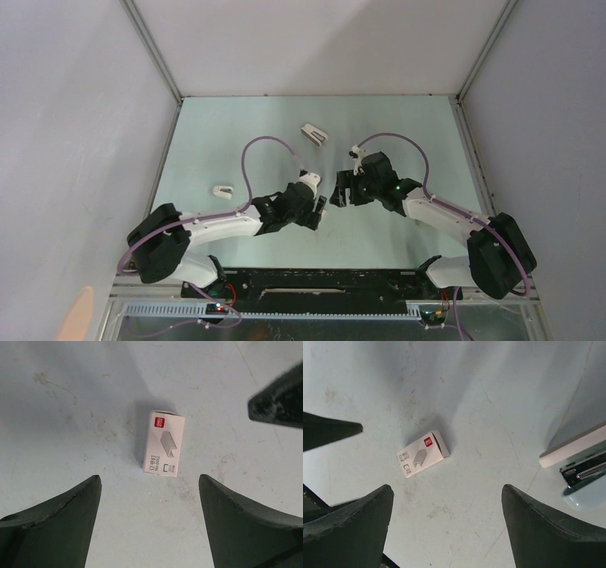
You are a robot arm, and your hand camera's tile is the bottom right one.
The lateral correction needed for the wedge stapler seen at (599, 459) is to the right.
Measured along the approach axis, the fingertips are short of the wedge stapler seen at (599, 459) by 1.9 centimetres.
